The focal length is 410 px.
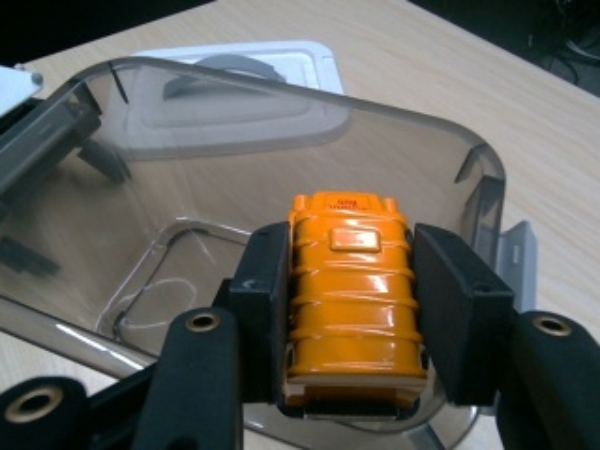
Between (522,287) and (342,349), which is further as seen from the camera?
(522,287)

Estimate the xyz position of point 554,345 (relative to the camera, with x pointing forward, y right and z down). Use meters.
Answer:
(0.062, 0.039, 0.019)

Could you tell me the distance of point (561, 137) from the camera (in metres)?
0.375

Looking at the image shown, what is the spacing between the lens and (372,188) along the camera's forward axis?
243mm

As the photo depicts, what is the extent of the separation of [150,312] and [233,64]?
0.283 meters

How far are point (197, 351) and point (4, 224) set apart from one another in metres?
0.204

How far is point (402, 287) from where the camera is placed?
0.093 meters

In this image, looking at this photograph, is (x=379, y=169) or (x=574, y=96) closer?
(x=379, y=169)

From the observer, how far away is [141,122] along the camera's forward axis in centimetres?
27.2

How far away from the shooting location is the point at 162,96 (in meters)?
0.255

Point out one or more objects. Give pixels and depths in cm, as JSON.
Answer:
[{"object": "orange case", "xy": [355, 282], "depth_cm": 9.3}, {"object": "container", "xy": [224, 132], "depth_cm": 26.3}]

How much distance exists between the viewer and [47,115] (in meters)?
0.218

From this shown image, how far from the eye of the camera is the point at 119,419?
64 millimetres

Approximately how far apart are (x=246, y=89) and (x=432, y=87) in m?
0.267

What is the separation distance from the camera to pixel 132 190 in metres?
0.303

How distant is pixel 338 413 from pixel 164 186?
0.881 feet

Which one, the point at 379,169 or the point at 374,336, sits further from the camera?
the point at 379,169

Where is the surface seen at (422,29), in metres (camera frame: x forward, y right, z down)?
(0.493, 0.150, -0.240)
